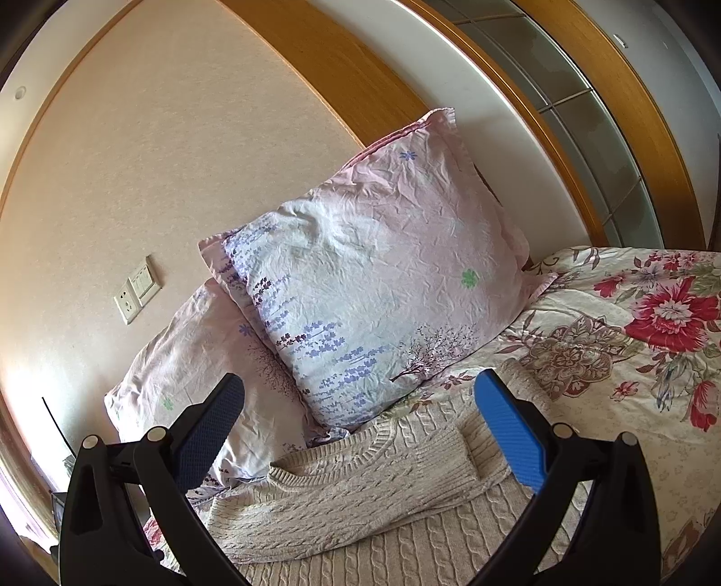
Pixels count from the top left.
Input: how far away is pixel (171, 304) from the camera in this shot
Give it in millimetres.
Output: About 504 millimetres
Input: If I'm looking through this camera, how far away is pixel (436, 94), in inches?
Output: About 18 inches
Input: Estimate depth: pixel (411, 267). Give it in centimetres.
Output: About 35 centimetres
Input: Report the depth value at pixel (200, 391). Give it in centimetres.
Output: About 37 centimetres
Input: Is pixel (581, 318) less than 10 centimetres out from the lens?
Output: Nope
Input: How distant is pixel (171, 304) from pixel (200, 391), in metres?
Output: About 0.25 metres
